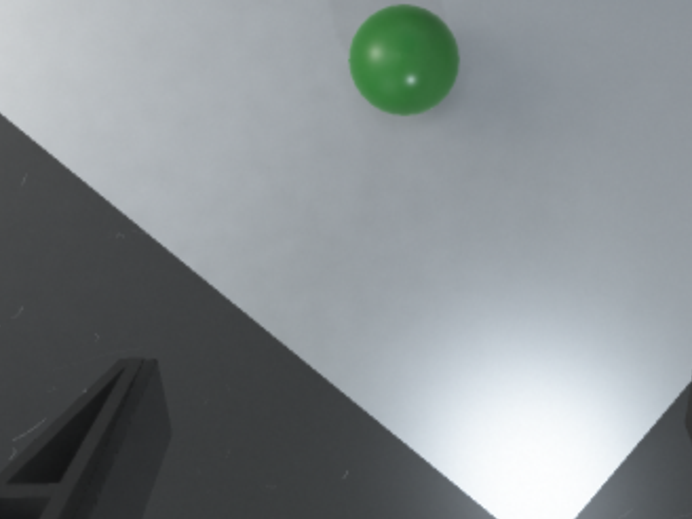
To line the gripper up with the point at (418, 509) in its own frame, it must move 0.292 m down.
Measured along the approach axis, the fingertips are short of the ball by 0.279 m.
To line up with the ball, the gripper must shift left.
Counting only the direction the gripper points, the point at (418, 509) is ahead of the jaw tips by 0.229 m.
